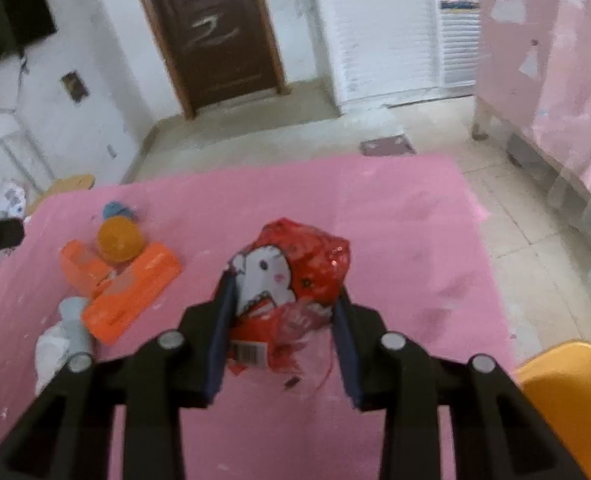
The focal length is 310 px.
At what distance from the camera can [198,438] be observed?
14.6cm

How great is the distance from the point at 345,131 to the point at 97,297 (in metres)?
1.733

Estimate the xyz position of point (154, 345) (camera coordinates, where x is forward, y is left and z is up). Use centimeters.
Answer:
(7.3, 3.7, -2.9)

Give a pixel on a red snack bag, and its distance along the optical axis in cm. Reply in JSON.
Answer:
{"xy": [300, 264], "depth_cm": 11.1}

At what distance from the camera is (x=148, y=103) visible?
2217 mm

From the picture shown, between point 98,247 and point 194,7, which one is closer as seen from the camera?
point 98,247

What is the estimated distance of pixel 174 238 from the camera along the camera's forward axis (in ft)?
0.867

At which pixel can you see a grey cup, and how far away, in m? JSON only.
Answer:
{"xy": [75, 325], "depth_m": 0.186}

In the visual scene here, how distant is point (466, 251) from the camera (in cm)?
19.6

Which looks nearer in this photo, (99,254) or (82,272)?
(82,272)

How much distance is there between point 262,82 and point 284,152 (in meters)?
0.970

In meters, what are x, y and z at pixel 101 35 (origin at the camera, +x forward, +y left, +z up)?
(1.499, 1.374, 1.417)

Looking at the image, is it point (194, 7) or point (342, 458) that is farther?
point (194, 7)

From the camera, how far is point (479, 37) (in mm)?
1060

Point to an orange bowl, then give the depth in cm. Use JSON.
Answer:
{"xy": [119, 240], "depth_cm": 24.0}

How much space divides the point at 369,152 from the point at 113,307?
60.73 inches

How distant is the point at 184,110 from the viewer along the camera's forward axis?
2.293m

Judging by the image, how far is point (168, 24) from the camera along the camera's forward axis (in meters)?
1.794

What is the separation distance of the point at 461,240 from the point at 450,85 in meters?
2.144

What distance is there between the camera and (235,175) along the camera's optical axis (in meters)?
0.311

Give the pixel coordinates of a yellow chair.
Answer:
[576,405]
